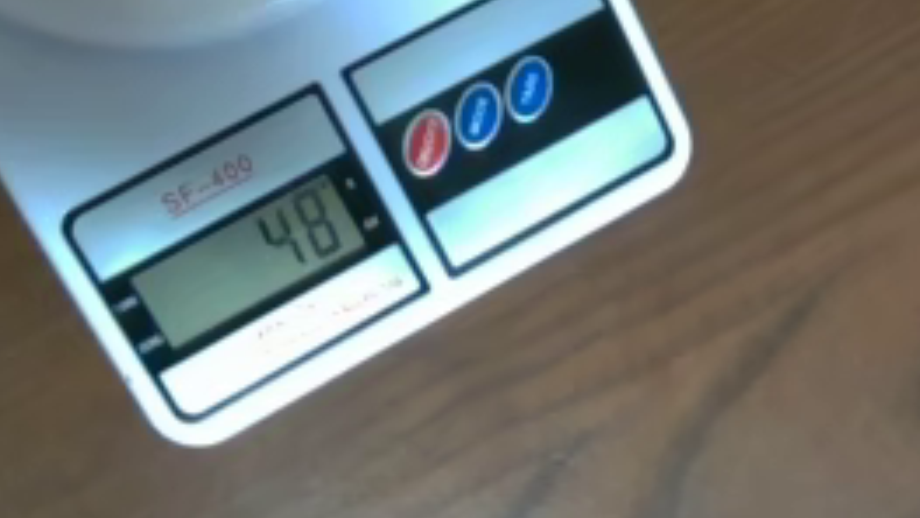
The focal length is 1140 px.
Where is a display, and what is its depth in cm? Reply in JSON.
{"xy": [295, 236], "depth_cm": 27.1}
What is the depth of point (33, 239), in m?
0.276
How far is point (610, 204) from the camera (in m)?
0.289
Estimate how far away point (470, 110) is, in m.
0.276
